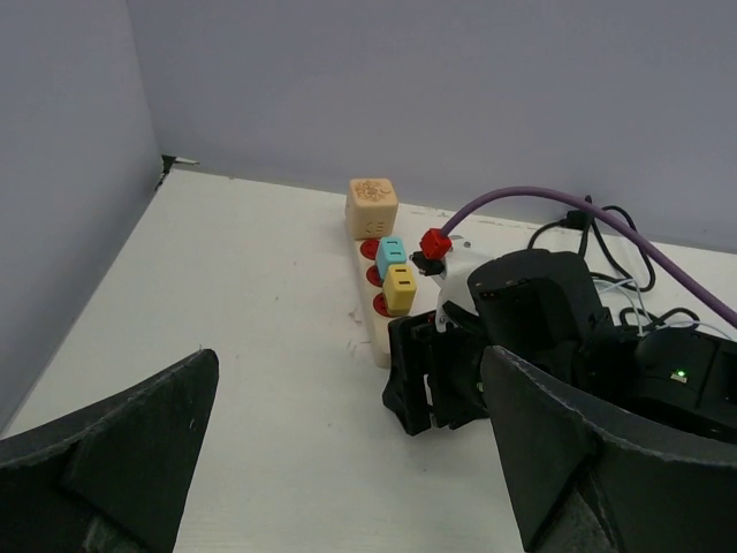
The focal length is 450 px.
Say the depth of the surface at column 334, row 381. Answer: About 47.3 cm
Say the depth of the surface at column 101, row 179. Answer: About 55.1 cm
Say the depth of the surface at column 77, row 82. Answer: About 47.8 cm
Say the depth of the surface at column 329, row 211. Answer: About 65.6 cm
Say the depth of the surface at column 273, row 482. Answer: About 39.8 cm
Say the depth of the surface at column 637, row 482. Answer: About 6.5 cm
